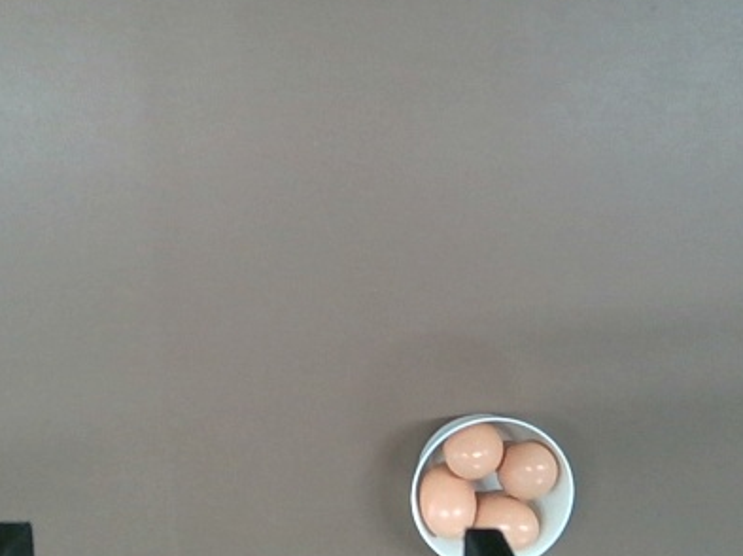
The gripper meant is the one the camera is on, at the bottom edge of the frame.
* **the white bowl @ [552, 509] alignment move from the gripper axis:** 19.8 cm right and 15.3 cm down
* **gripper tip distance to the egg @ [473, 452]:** 38.4 cm
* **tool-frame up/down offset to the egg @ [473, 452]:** 10.5 cm down
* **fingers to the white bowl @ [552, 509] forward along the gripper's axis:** 35.5 cm
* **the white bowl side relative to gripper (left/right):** right
